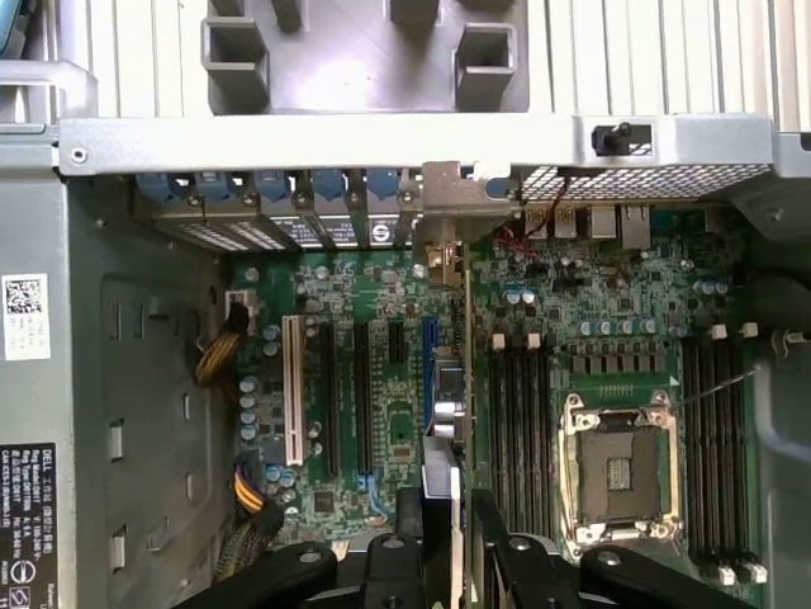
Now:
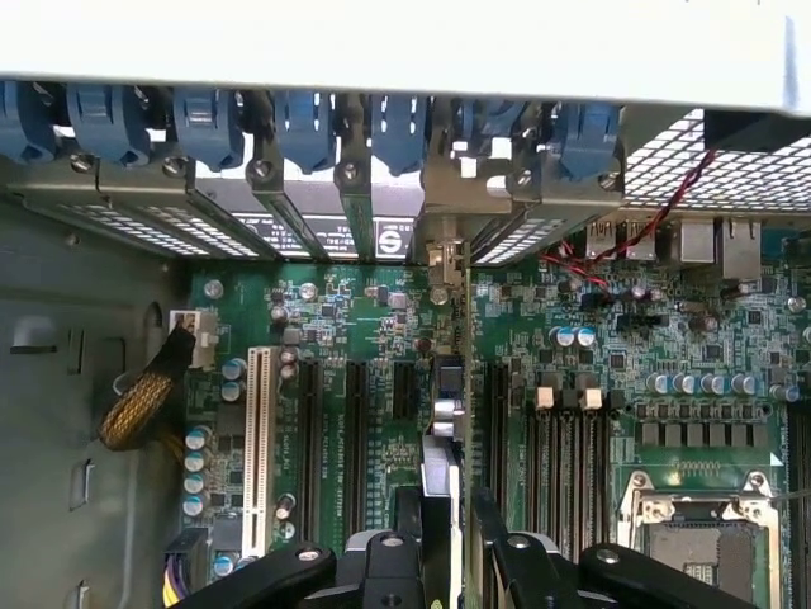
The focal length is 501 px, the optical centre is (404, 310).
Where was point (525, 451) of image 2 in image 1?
[488, 382]
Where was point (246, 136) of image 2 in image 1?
[291, 179]
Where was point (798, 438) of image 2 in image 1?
[688, 362]
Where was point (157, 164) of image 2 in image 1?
[239, 199]
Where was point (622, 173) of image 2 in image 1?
[520, 188]
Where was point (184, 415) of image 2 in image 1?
[236, 368]
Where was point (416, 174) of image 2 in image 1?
[394, 197]
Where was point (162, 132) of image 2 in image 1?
[240, 179]
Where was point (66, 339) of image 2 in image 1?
[171, 311]
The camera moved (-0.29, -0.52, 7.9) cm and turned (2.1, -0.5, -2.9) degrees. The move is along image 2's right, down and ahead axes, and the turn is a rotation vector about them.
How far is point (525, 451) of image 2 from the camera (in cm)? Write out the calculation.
Match in image 1: (488, 382)
Lens distortion: small
Corrected for the turn = (488, 382) rotated by (-2.1, 0.5, 2.9) degrees = (489, 405)
Parallax in y = 405 - 451 = -46 px
Pixels from centre = 405 - 310 = 95 px
Depth = (focal length · move down - pixels from centre · move ahead) / parallax = (501 · (-0.52) - 95 · 7.9) / (-46) = (-260.52 - 750.5) / (-46) = -1011.02 / (-46) = 22.0 cm
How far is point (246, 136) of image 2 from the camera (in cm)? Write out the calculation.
Match in image 1: (291, 179)
Lens distortion: small
Corrected for the turn = (291, 179) rotated by (-2.1, 0.5, 2.9) degrees = (303, 193)
Parallax in x = 303 - 246 = 57 px
Pixels from centre = 303 - 404 = -101 px
Depth = (focal length · move right - pixels from centre · move ahead) / parallax = (501 · (-0.29) - (-101) · 7.9) / 57 = (-145.29 - (-797.9)) / 57 = 652.61 / 57 = 11.4 cm
